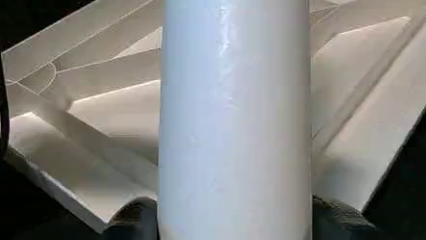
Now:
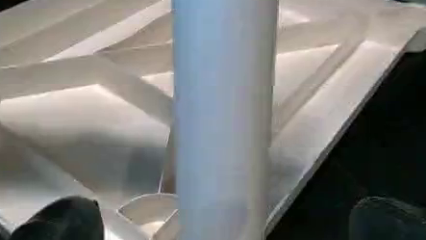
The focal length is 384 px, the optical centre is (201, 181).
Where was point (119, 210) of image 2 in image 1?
hidden
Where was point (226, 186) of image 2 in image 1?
moved
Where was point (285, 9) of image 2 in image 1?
out of view
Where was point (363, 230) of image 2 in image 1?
on the gripper
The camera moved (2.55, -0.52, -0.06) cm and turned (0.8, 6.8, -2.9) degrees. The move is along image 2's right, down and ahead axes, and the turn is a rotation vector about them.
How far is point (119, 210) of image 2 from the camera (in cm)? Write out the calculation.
Match in image 1: hidden, so can't triangulate
Depth: about 26.0 cm
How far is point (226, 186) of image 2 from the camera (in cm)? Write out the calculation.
Match in image 1: it moved, so can't triangulate
Depth: about 14.5 cm
